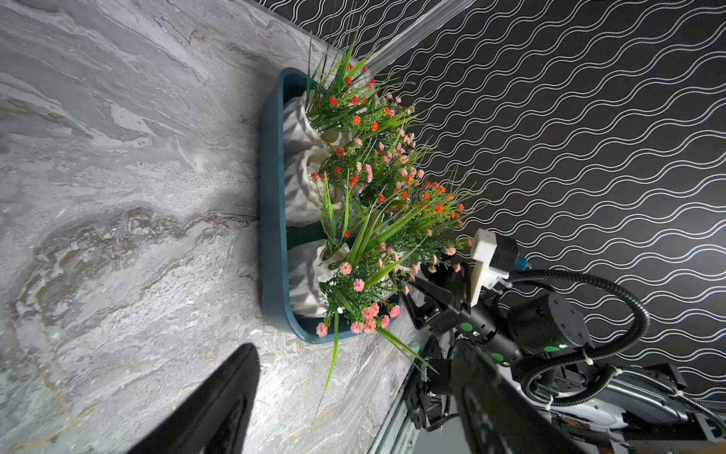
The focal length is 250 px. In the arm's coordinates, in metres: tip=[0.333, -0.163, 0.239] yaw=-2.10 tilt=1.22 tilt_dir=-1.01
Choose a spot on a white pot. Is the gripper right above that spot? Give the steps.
White pot: at (308, 271)
Where the gripper would land: (152, 363)
Gap right in the picture ≈ 0.099 m
Gap up in the picture ≈ 0.086 m
Picture right, in the arm's axes = (cos(yaw), sin(yaw)) = (cos(-2.10), sin(-2.10)) = (-0.505, -0.863)
Picture up, in the arm's axes = (-sin(yaw), cos(yaw)) = (0.863, -0.505)
Move = gap right × picture right + gap up × picture up = 0.099 × (-0.505, -0.863) + 0.086 × (0.863, -0.505) = (0.024, -0.129) m
Goal = tip + move = (0.333, -0.163) + (0.024, -0.129) = (0.357, -0.292) m
Distance to move = √(0.024² + (-0.129)²) = 0.131 m
Lined up (within 0.02 m)? 0.131 ≥ 0.02, so no
